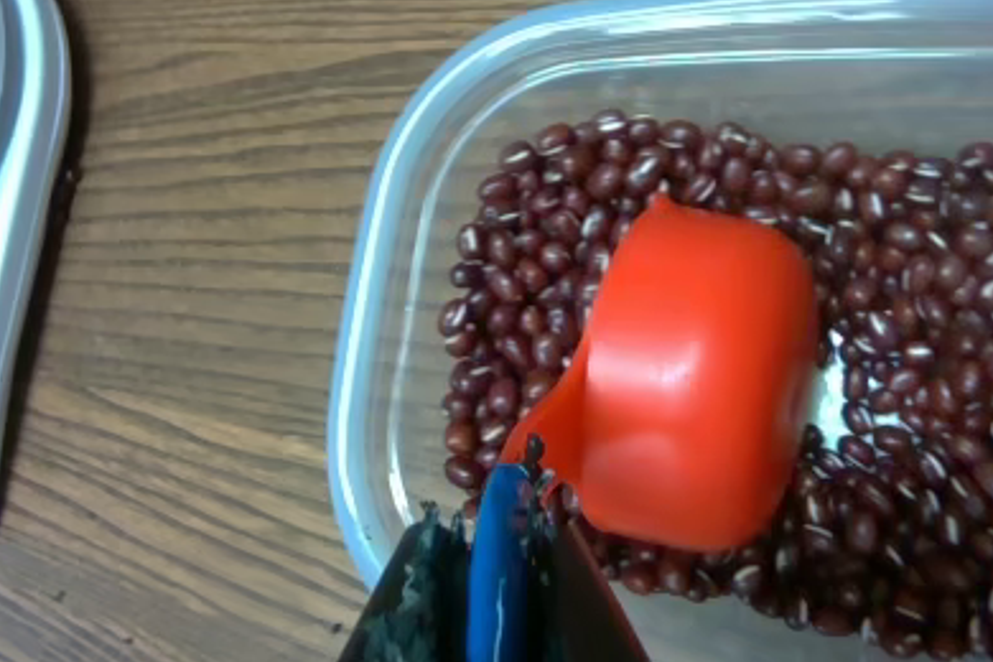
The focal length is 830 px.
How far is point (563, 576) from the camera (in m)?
0.077
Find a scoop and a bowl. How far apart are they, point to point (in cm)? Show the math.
Scoop: at (665, 421), depth ~ 13.3 cm
Bowl: at (910, 64), depth ~ 13.1 cm
Offset across the image ~ 6.9 cm
Depth offset = 13.3 - 13.1 = 0.2 cm
Distance = sqrt(offset across the image**2 + depth offset**2) = sqrt(6.9**2 + 0.2**2) = 6.9 cm
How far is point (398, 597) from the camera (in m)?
0.073
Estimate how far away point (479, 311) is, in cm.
16.3
